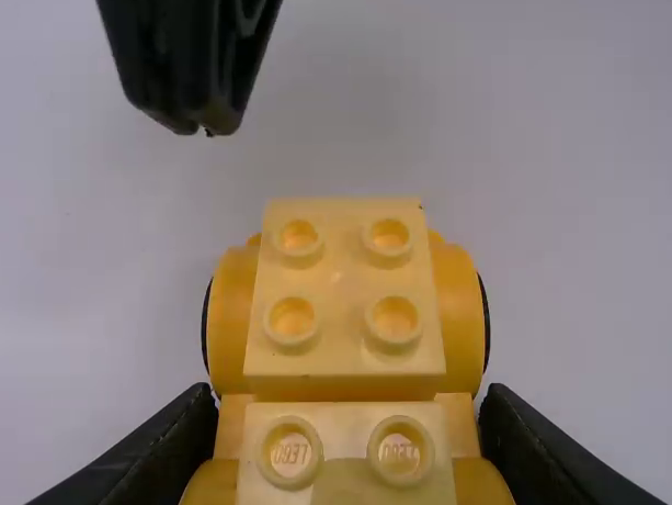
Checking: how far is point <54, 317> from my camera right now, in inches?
5.1 inches
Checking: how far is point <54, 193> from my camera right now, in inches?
6.3 inches
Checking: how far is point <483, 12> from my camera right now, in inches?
7.6 inches
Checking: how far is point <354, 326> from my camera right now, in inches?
2.9 inches
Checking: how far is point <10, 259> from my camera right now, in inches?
5.7 inches
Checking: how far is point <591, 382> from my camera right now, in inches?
4.1 inches
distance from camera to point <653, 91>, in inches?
6.2 inches
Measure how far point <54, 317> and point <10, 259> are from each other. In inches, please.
1.3 inches
